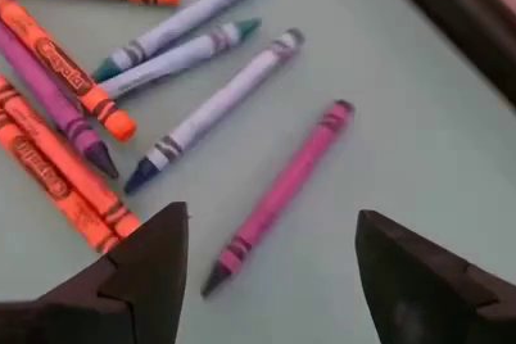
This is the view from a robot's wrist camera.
Knock the purple crayon seen at (335,121) into the orange crayon seen at (116,118): which way does the orange crayon seen at (116,118) go on camera, right or left?
(A) left
(B) right

A

If the two objects switched spots, which would shift right in the camera's view, the purple crayon seen at (335,121) or the orange crayon seen at (116,118)?
(A) the orange crayon
(B) the purple crayon

A

